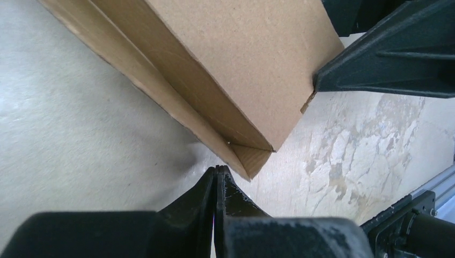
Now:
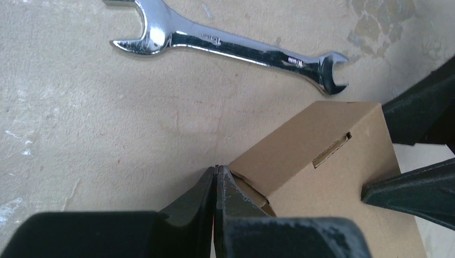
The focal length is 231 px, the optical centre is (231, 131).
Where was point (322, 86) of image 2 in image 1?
out of view
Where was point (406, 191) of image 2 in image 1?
moved
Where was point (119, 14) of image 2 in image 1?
out of view
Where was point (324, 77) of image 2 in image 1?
out of view
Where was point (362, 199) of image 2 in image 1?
moved
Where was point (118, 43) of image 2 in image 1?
out of view
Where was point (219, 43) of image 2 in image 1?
out of view
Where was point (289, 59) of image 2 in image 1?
out of view
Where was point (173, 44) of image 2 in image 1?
out of view
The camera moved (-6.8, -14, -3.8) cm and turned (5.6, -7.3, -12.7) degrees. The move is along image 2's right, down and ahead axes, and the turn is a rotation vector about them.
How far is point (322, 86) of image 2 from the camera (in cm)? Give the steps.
Match in image 1: out of view, so can't triangulate
Estimated depth ≈ 17.5 cm
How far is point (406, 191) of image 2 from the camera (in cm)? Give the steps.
Match in image 1: it moved, so can't triangulate
Estimated depth ≈ 12.2 cm
